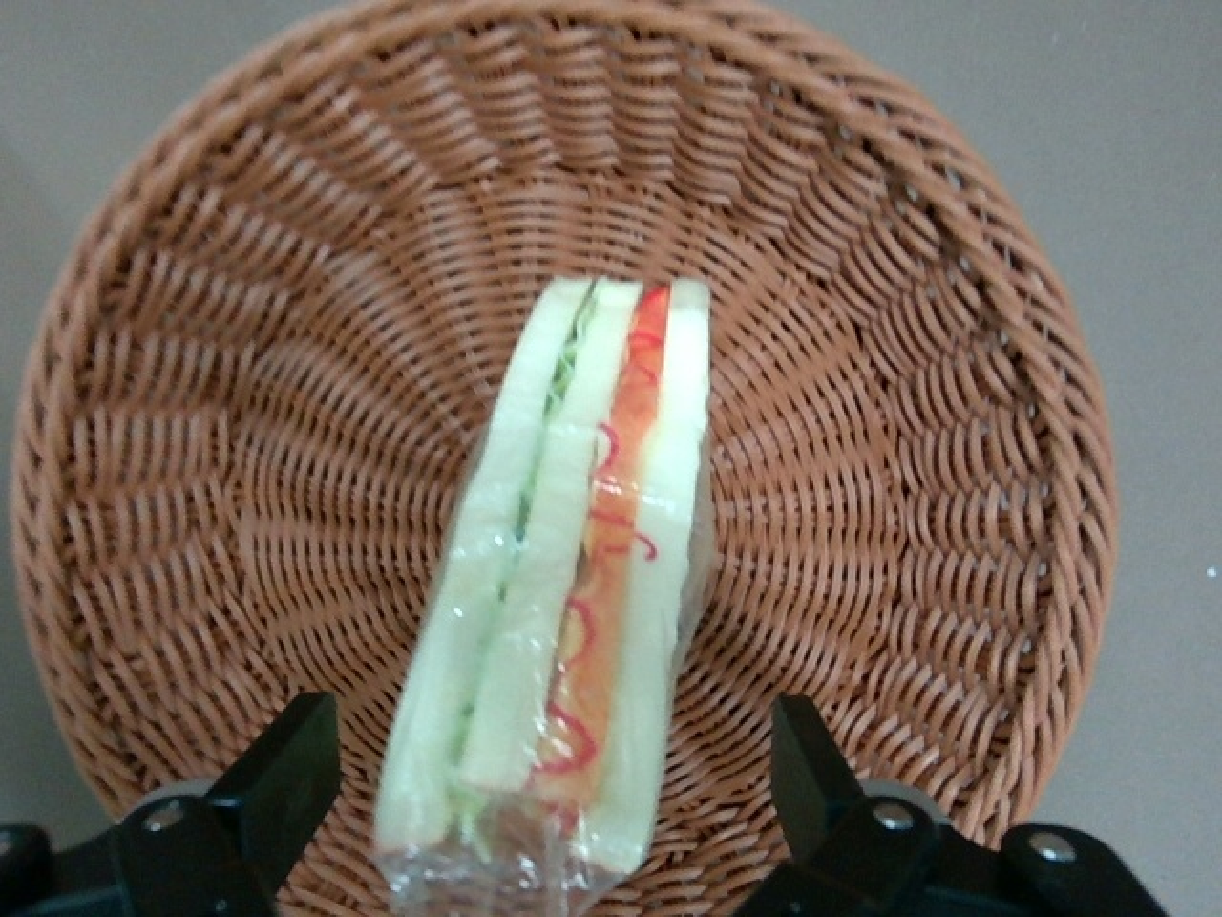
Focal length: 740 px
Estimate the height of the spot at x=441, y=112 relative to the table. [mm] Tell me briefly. It's 34 mm up.
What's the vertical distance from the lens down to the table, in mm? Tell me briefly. The camera is at 245 mm.
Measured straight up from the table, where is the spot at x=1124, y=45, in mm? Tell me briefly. Its height is 0 mm.
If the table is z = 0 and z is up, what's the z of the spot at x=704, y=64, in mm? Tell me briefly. It's 49 mm up.
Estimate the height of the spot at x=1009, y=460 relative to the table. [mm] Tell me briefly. It's 45 mm up.
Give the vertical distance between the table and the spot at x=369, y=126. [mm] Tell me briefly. Its height is 37 mm.
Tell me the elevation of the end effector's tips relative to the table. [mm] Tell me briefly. The drop is 89 mm.
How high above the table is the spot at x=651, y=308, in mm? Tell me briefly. Its height is 48 mm.
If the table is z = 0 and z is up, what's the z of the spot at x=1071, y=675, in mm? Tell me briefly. It's 58 mm up.
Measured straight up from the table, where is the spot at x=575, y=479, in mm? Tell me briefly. It's 88 mm up.
